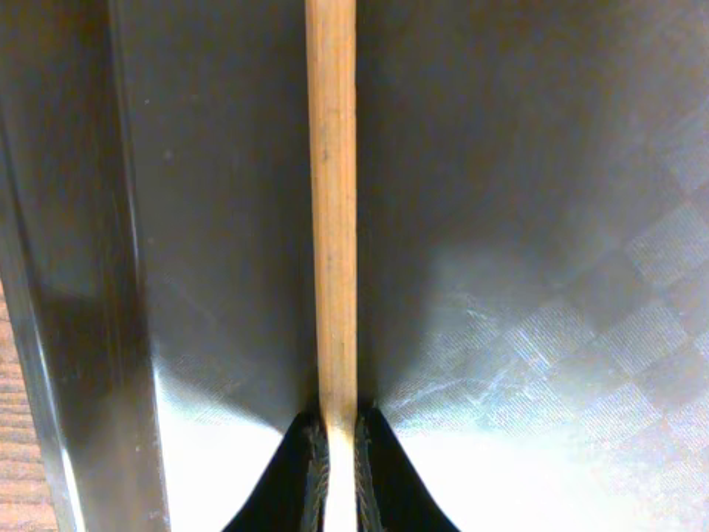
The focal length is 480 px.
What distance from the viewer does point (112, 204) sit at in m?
0.075

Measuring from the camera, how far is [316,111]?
7.2 cm

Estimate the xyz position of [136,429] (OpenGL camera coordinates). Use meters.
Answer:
(-0.042, -0.032, -0.091)

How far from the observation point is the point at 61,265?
0.073 metres

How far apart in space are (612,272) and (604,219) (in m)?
0.010

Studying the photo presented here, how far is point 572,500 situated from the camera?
0.345 feet

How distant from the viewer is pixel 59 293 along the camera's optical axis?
75mm

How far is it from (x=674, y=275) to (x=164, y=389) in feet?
0.310

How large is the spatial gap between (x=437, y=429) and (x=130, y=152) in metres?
0.076

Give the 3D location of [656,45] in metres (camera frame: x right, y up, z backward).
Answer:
(0.044, 0.032, -0.072)

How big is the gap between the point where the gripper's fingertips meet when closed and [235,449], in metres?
0.018

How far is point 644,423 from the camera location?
0.098m

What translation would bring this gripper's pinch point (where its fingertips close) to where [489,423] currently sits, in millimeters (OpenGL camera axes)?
(33, 3, -2)

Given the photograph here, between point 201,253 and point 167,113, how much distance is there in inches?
0.90

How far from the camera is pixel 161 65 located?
0.069 meters

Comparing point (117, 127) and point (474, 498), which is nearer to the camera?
point (117, 127)

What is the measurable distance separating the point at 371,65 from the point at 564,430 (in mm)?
79

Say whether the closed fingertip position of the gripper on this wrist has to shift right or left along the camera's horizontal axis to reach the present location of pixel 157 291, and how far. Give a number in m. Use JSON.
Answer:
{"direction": "left", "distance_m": 0.028}

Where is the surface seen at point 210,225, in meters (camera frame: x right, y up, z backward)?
(-0.024, 0.007, -0.078)

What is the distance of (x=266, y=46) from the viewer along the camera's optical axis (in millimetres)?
69

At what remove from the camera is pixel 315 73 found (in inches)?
2.76

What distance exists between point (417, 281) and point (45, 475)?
0.089 meters

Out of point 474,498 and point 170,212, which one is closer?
point 170,212
